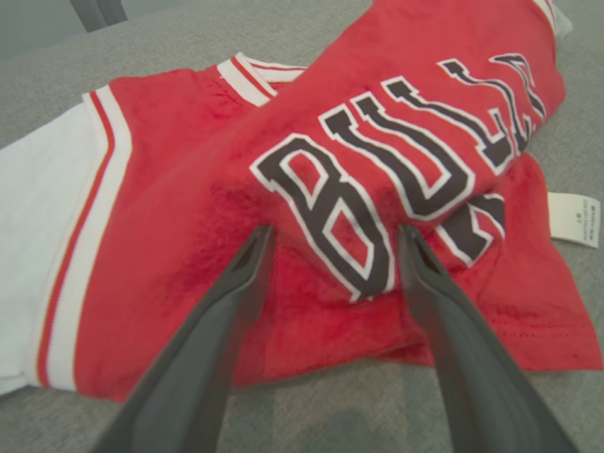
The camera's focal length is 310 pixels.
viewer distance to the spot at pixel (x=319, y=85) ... 129 mm
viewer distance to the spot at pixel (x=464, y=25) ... 158 mm
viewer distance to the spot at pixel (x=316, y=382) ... 114 mm
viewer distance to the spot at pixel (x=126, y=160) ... 142 mm
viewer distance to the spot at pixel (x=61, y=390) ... 113 mm
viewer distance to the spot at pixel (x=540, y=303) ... 121 mm
